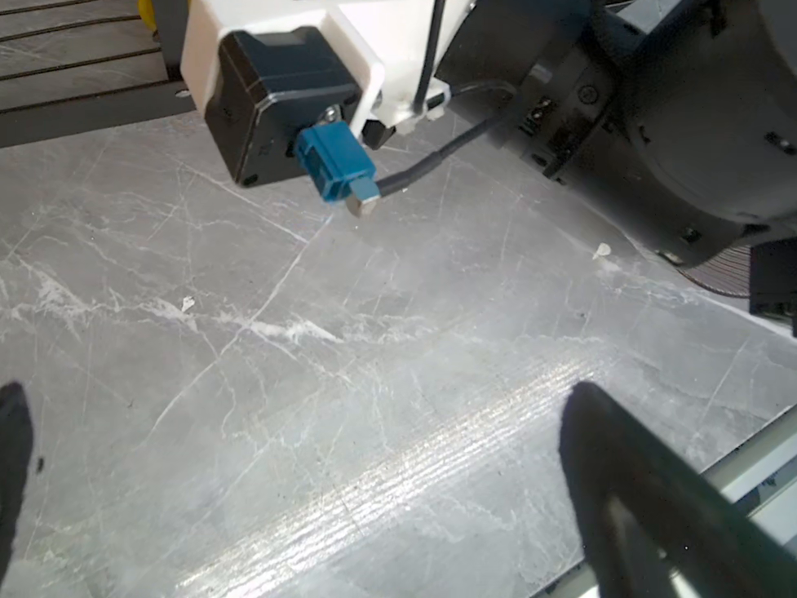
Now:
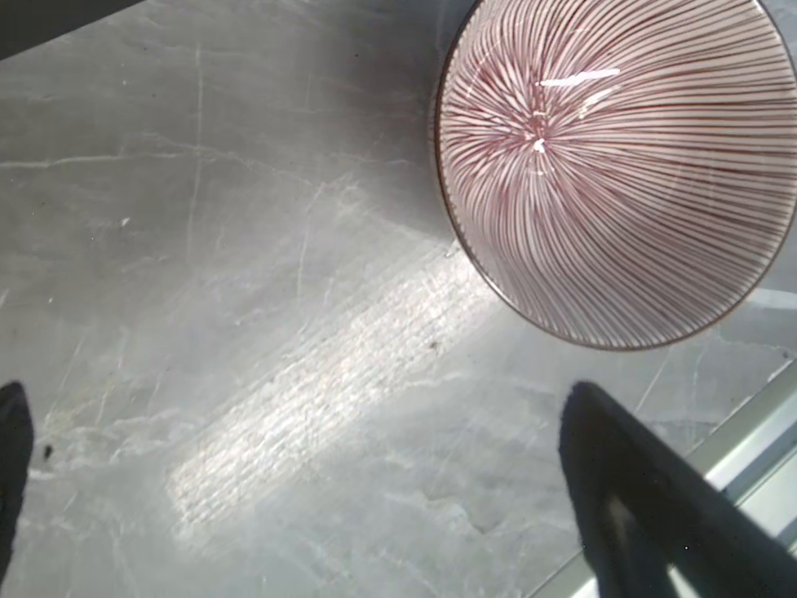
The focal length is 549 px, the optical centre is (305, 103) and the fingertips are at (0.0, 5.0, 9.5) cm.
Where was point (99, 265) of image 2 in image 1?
[386, 214]
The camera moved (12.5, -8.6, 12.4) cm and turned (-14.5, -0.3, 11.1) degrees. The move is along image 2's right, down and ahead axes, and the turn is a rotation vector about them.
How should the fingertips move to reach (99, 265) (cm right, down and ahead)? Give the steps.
In image 1: (386, 214)
Lens distortion: small
Corrected for the turn = (386, 214) rotated by (14.5, 0.3, -11.1) degrees = (394, 57)
Shift in x = 394 - 99 = 295 px
Pixels from centre = 394 - 305 = 89 px
Depth = (focal length * move right - pixels from centre * move ahead) / shift = (549 * 12.5 - 89 * 12.4) / 295 = (6862.5 - 1103.6) / 295 = 5758.9 / 295 = 19.5 cm
Right of the camera ~ -7.3 cm
Down from the camera ~ 5.4 cm
Offset = (right, down, depth) - fingertips = (-7.3, 5.4, 19.5) - (0.0, 5.0, 9.5) = (-7.3, 0.4, 10.0) cm
Would the fingertips close on that exact spot? no
